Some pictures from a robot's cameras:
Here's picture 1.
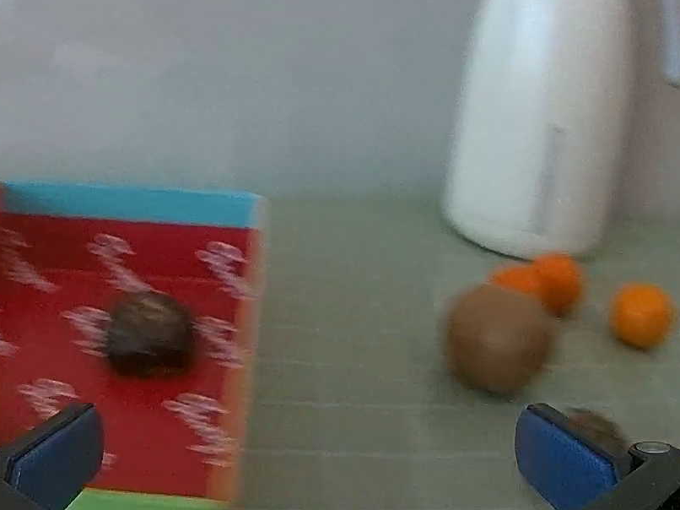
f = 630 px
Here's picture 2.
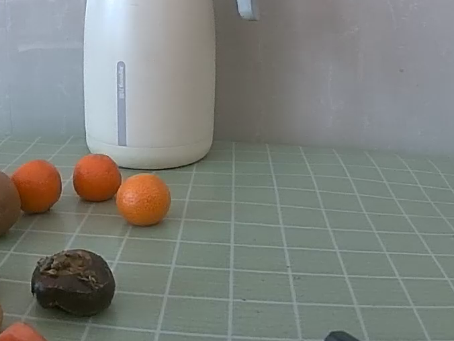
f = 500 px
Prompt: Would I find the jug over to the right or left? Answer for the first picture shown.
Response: right

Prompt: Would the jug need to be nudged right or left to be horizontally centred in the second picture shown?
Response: right

